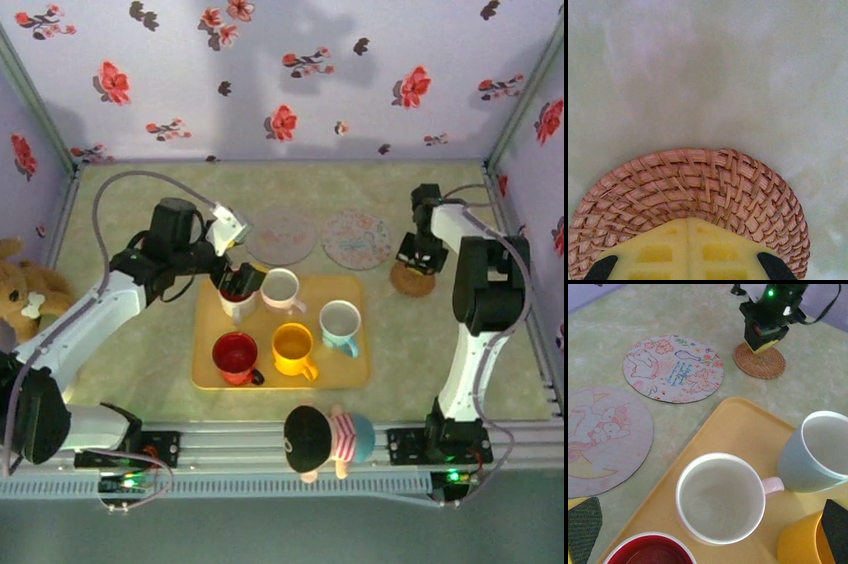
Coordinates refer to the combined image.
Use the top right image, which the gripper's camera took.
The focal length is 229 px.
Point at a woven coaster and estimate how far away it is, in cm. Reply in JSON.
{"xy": [687, 186], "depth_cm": 8.9}
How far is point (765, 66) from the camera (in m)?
0.08
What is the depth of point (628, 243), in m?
0.07
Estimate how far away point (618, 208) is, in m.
0.09
